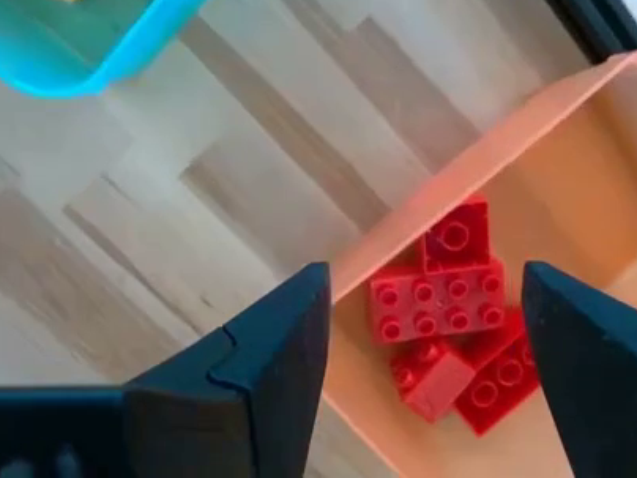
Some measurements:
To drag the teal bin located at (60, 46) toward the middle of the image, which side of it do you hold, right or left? right
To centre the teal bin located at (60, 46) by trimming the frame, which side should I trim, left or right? right
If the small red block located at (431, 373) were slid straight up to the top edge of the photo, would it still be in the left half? no
